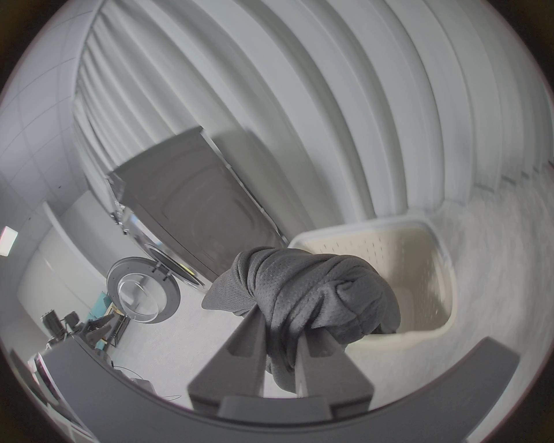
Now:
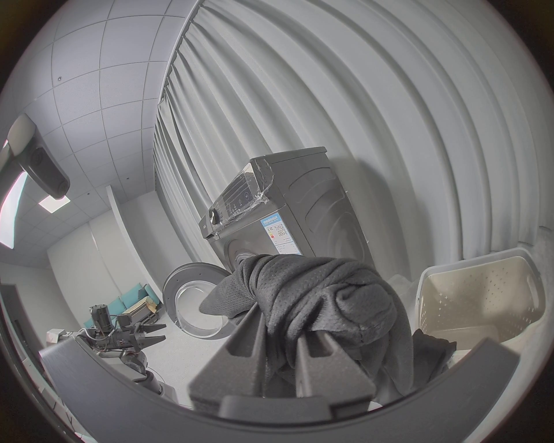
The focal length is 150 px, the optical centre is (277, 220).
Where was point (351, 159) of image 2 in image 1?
[239, 130]
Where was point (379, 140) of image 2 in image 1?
[259, 107]
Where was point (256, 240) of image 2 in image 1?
[141, 233]
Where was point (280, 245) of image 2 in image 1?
[150, 236]
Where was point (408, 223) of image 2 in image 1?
[304, 186]
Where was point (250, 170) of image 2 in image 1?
[109, 184]
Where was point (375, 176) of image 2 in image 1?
[262, 144]
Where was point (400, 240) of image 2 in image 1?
[300, 202]
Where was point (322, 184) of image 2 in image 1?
[189, 168]
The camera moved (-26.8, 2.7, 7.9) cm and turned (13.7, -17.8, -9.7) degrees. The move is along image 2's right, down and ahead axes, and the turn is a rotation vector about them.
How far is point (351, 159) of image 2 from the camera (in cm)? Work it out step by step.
Same point in image 1: (239, 130)
Lens distortion: too large to triangulate
Depth ≈ 66.8 cm
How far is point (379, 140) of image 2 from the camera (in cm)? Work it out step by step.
Same point in image 1: (259, 107)
Lens distortion: too large to triangulate
Depth ≈ 52.4 cm
